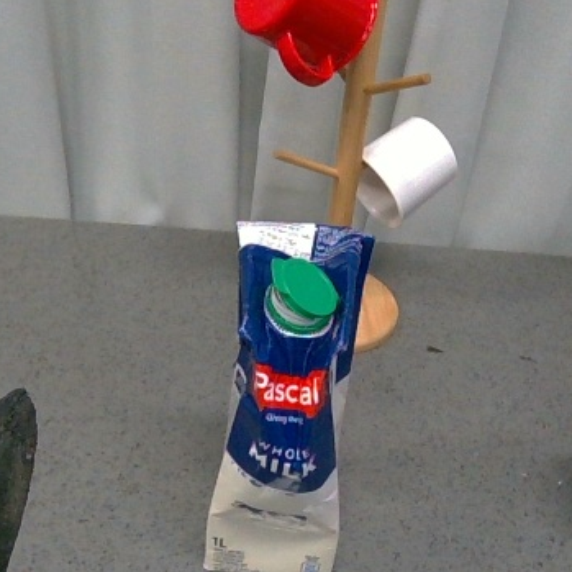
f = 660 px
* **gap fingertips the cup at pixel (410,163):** 446 mm
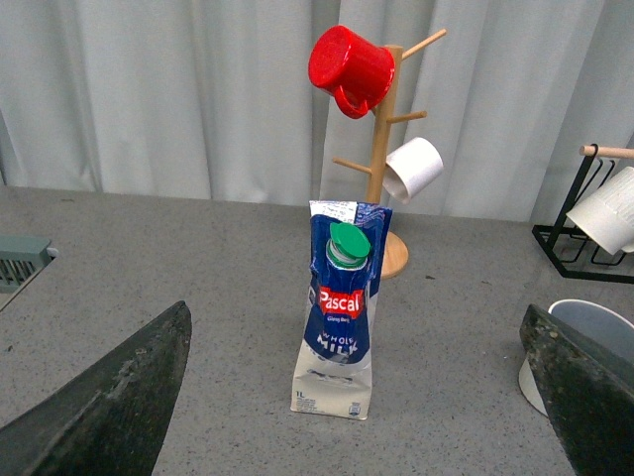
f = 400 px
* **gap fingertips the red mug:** 357 mm
